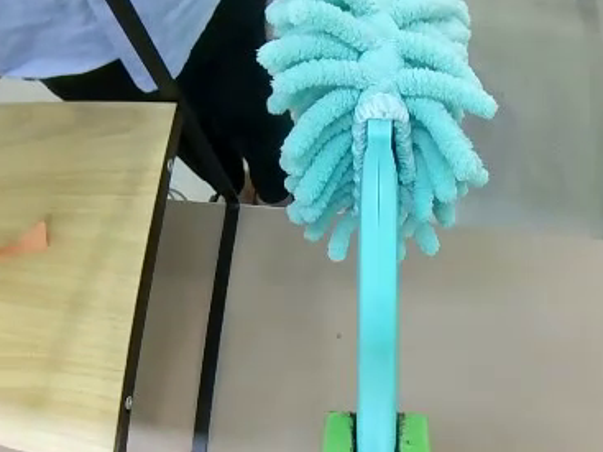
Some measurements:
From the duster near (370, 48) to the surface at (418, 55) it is thirteen millimetres.
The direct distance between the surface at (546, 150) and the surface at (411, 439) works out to one thousand three hundred fifty-seven millimetres.
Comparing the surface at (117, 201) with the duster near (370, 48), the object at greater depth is the surface at (117, 201).
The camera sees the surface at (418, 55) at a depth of one hundred fifty-one millimetres.
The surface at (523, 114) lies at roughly one thousand three hundred eighty millimetres from the camera.
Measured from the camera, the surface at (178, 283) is four hundred fifty-eight millimetres away.
